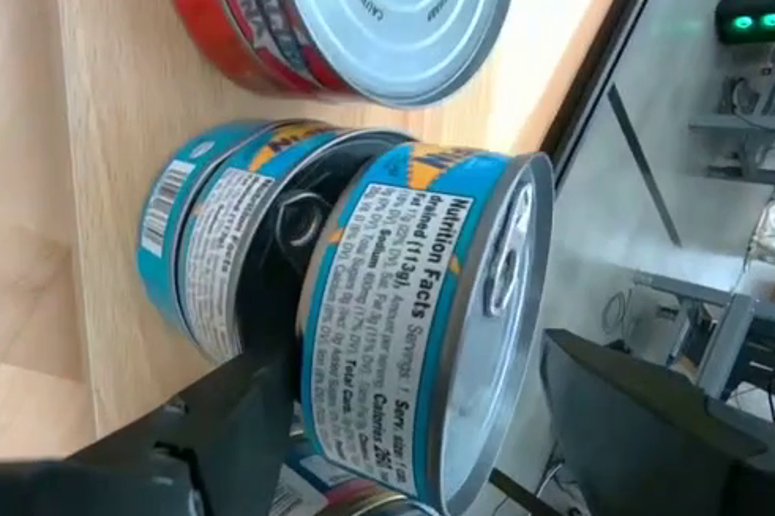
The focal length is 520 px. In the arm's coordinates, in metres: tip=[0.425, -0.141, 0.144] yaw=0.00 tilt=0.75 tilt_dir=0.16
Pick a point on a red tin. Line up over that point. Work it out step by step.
Red tin: at (316, 27)
Where the gripper would land: (149, 249)
Offset right in the image ≈ 0.003 m
Offset up in the image ≈ 0.070 m
Image right, in the arm's axes = (cos(yaw), sin(yaw)) = (cos(0.00), sin(0.00)) = (1.000, 0.000)
Image up, in the arm's axes = (-sin(yaw), cos(yaw)) = (0.000, 1.000)
Move = offset right * image right + offset up * image up = 0.003 * (1.000, 0.000) + 0.070 * (0.000, 1.000) = (0.003, 0.070) m
Target = tip + move = (0.425, -0.141) + (0.003, 0.070) = (0.428, -0.071) m
Length of the move = sqrt(0.003^2 + 0.070^2) = 0.070 m
Lined up to begin with (within 0.02 m)? 0.070 >= 0.02, so no
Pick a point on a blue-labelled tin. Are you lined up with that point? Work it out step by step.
Blue-labelled tin: at (409, 317)
Where the gripper would land: (149, 249)
Offset right in the image ≈ -0.012 m, ignoring height (the point only appears right of the landing spot because of the viewpoint)
Offset up in the image ≈ 0.014 m, ignoring height (the point only appears below the landing spot because of the viewpoint)
Image right, in the arm's axes = (cos(yaw), sin(yaw)) = (cos(0.00), sin(0.00)) = (1.000, 0.000)
Image up, in the arm's axes = (-sin(yaw), cos(yaw)) = (0.000, 1.000)
Move = offset right * image right + offset up * image up = -0.012 * (1.000, 0.000) + 0.014 * (0.000, 1.000) = (-0.012, 0.014) m
Target = tip + move = (0.425, -0.141) + (-0.012, 0.014) = (0.413, -0.127) m
Length of the move = sqrt((-0.012)^2 + 0.014^2) = 0.018 m
Lined up (within 0.02 m)? 0.018 < 0.02, so yes
